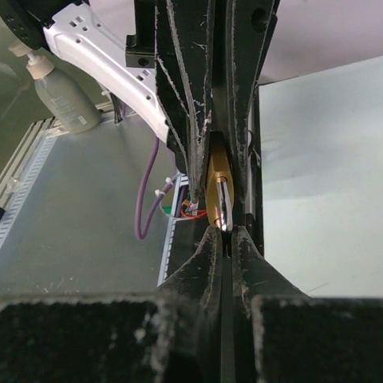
**Question:** Is the distance from the camera to the bottle at (x=60, y=92) smaller than the distance from the camera to the padlock at (x=216, y=188)? Answer in JSON.
**Answer:** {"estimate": false}

**Question:** Of the point at (x=227, y=225) and the point at (x=78, y=266), which is a longer way from the camera? Answer in JSON.
**Answer:** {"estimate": "point at (x=78, y=266)"}

**Question:** Which is nearest the camera out of the point at (x=193, y=29) and the point at (x=36, y=190)? Answer in JSON.
**Answer:** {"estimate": "point at (x=193, y=29)"}

